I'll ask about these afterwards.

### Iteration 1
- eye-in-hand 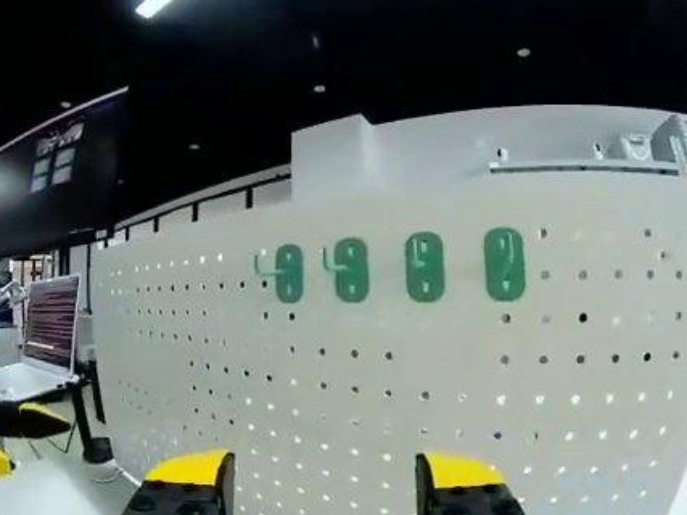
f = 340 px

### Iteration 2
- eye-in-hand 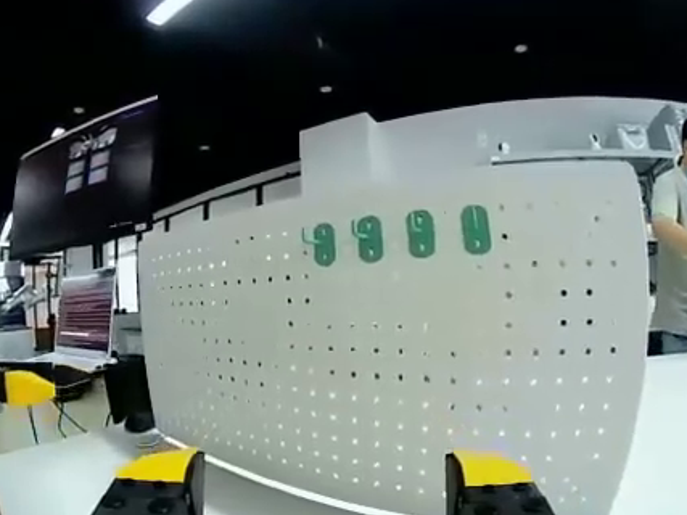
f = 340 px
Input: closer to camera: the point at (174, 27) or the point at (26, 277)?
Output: The point at (174, 27)
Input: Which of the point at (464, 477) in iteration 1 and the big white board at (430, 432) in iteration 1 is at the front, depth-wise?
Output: The point at (464, 477) in iteration 1
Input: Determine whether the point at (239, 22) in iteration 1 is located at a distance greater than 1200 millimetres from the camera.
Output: Yes
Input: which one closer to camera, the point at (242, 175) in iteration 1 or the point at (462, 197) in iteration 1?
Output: The point at (462, 197) in iteration 1
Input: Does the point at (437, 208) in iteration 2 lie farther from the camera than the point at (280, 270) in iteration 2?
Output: No
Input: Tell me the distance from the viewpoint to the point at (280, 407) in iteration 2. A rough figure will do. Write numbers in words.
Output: Three hundred seventy-eight millimetres
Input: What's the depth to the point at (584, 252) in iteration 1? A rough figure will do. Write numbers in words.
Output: One hundred seventy-two millimetres
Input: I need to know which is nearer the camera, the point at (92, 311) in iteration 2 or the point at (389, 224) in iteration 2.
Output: The point at (389, 224) in iteration 2
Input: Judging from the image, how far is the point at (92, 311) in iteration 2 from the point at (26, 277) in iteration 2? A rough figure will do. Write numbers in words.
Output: Four thousand nine hundred ninety-three millimetres
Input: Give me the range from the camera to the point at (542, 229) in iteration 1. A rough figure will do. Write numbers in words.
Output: One hundred eighty-five millimetres
